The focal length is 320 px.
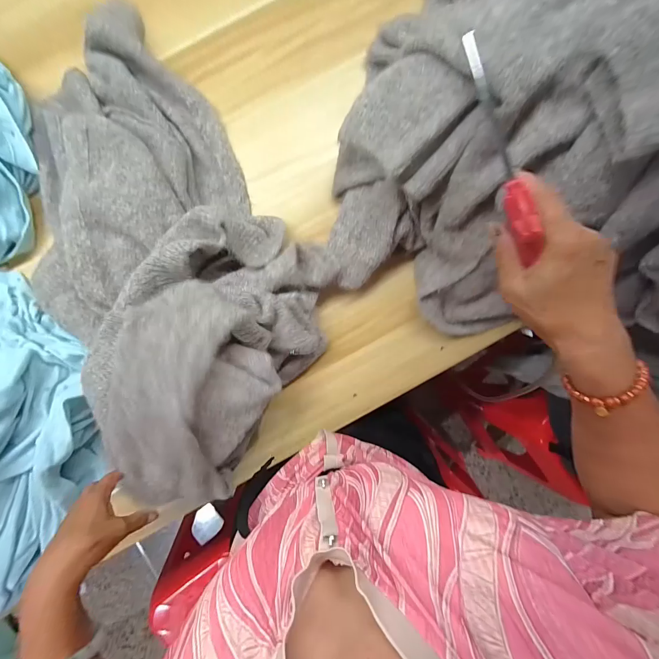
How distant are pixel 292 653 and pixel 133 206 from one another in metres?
0.530

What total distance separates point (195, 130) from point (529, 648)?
679 millimetres

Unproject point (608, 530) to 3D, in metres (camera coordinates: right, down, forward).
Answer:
(0.214, 0.154, 0.246)

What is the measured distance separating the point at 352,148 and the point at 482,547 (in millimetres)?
485

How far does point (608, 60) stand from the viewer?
303 mm

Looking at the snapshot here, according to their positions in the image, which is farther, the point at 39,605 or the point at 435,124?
the point at 435,124

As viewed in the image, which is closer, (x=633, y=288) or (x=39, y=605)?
(x=39, y=605)

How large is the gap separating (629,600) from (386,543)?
0.454ft

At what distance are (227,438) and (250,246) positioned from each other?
0.299 meters

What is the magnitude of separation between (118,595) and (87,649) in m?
1.377

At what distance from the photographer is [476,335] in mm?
576

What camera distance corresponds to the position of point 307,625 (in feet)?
0.628

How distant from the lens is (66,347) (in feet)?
1.597

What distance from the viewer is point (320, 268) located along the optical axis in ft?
1.656

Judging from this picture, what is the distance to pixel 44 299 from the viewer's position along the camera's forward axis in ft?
1.569

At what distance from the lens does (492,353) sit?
1072 mm

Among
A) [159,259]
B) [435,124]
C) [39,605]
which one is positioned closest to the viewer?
[39,605]

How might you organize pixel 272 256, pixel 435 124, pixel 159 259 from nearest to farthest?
pixel 435 124 < pixel 159 259 < pixel 272 256

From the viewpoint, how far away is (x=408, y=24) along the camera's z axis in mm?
495

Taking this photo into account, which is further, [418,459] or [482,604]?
[418,459]

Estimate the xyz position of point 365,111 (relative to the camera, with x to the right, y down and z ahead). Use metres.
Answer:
(0.050, -0.302, 0.444)

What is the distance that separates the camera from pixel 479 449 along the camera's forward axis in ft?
4.374

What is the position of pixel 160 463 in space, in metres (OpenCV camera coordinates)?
(-0.232, 0.184, 0.442)
